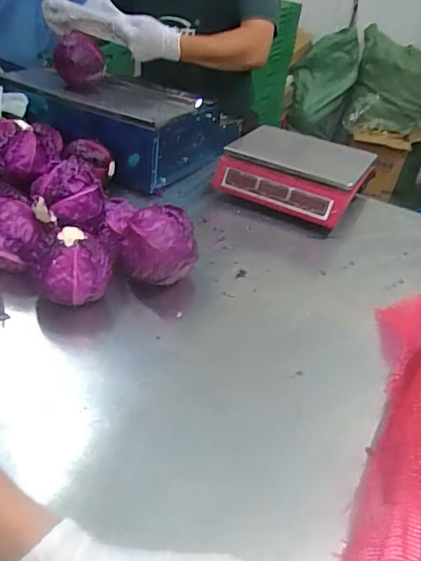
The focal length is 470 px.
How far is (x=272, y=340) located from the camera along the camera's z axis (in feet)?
2.370

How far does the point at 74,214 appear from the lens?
2.376ft

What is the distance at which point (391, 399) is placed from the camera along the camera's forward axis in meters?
0.640

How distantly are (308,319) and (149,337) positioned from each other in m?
0.260

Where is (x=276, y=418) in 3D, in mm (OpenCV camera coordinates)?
(85, 177, 607)

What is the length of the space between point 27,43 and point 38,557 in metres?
1.476

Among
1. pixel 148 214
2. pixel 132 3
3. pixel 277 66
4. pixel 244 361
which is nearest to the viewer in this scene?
pixel 244 361

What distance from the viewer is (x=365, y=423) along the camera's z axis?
1.999 feet

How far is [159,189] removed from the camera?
108.3 centimetres

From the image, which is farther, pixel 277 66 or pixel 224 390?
pixel 277 66

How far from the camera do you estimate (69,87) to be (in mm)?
1102

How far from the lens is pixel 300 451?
1.864 ft

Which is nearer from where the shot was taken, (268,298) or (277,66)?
(268,298)

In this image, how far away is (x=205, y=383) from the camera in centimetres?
63.4

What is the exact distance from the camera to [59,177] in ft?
2.288

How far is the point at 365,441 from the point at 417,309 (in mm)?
317

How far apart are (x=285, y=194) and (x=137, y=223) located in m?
0.406

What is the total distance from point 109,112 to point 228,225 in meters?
0.355

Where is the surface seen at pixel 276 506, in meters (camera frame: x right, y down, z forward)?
(0.071, 0.246, 0.511)

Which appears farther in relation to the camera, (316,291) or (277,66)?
(277,66)

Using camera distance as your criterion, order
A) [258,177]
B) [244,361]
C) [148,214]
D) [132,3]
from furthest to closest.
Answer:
1. [132,3]
2. [258,177]
3. [148,214]
4. [244,361]

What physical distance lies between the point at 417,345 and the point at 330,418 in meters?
0.209

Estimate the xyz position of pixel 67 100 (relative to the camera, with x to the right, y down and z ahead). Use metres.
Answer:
(-0.320, -0.400, 1.056)
